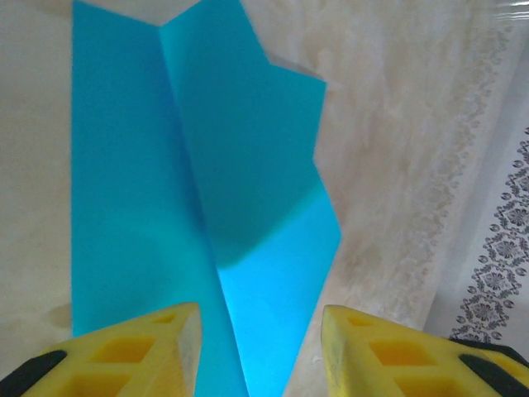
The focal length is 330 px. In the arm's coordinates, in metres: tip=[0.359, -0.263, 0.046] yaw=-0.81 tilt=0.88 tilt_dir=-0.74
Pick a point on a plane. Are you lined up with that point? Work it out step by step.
Plane: pixel (165, 207)
Spot straight below the gripper: (198, 281)
Error right in the picture: about -0.009 m
Error up in the picture: about 0.030 m
Picture right, in the arm's axes = (cos(yaw), sin(yaw)) = (cos(-0.81), sin(-0.81)) = (0.689, -0.724)
Picture up, in the arm's axes = (-sin(yaw), cos(yaw)) = (0.724, 0.689)
Move = error right * picture right + error up * picture up = -0.009 * (0.689, -0.724) + 0.030 * (0.724, 0.689) = (0.016, 0.027) m
New position = tip + move = (0.359, -0.263) + (0.016, 0.027) = (0.375, -0.236) m
Length of the move = sqrt(0.016^2 + 0.027^2) = 0.031 m
Lined up (within 0.02 m)? 0.031 >= 0.02, so no
